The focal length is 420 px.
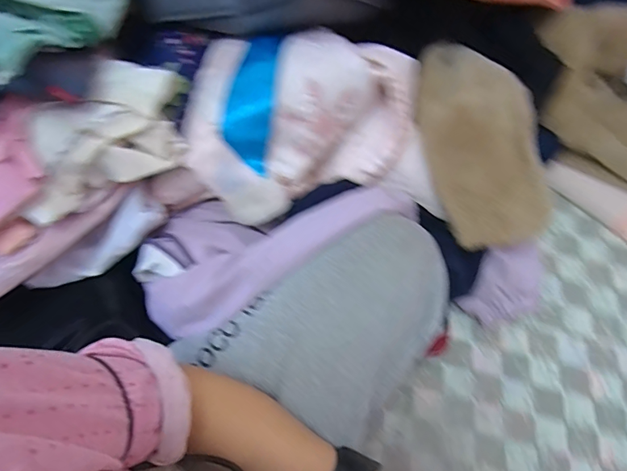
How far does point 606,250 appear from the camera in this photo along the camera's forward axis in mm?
618

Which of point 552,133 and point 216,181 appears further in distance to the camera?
point 552,133

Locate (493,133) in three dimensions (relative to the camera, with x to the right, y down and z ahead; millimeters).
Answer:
(213, -120, 490)

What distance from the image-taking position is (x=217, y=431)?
1.116 ft

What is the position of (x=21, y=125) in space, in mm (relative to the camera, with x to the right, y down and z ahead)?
(-256, -97, 365)

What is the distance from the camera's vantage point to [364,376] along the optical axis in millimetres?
408

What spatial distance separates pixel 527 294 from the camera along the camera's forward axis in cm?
54.0

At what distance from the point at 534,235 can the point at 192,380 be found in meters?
0.457

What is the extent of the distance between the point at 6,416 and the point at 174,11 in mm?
452

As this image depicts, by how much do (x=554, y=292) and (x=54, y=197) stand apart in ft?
2.096

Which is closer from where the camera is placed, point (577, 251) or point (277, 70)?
point (277, 70)

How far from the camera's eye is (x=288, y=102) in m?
0.458

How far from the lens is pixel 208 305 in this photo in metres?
0.446

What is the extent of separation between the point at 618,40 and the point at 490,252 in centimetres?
33.8

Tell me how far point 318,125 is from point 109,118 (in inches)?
8.62

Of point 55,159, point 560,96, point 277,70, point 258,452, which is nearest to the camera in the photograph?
point 258,452

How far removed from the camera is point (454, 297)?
0.570m

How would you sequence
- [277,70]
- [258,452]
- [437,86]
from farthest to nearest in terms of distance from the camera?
[437,86], [277,70], [258,452]

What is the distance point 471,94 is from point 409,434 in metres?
0.431

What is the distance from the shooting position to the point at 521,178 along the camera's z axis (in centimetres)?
50.1

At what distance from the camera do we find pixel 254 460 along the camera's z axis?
1.131 ft

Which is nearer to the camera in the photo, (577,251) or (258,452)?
(258,452)

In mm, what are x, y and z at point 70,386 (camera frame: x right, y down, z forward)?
(-135, 84, 231)
